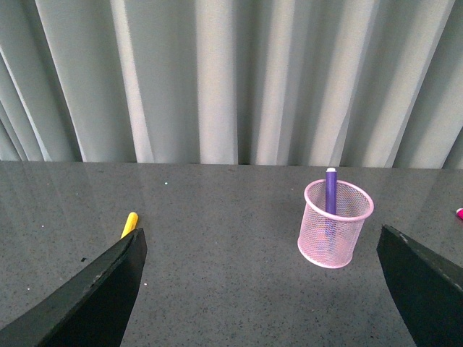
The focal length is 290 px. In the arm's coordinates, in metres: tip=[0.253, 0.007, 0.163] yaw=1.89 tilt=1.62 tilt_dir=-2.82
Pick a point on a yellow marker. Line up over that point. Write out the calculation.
Yellow marker: pixel (132, 218)
Spot straight below the gripper: below the picture
Error right in the picture ≈ -0.165 m
Error up in the picture ≈ 0.305 m
Picture right, in the arm's axes = (cos(yaw), sin(yaw)) = (cos(1.89), sin(1.89)) = (-0.314, 0.949)
Picture up, in the arm's axes = (-sin(yaw), cos(yaw)) = (-0.949, -0.314)
Move = error right · picture right + error up · picture up = -0.165 · (-0.314, 0.949) + 0.305 · (-0.949, -0.314) = (-0.238, -0.252) m
Goal = tip + move = (0.253, 0.007) + (-0.238, -0.252) = (0.015, -0.245) m
Distance to move = √((-0.238)² + (-0.252)²) = 0.347 m
Lined up already (within 0.02 m)? 0.347 ≥ 0.02, so no
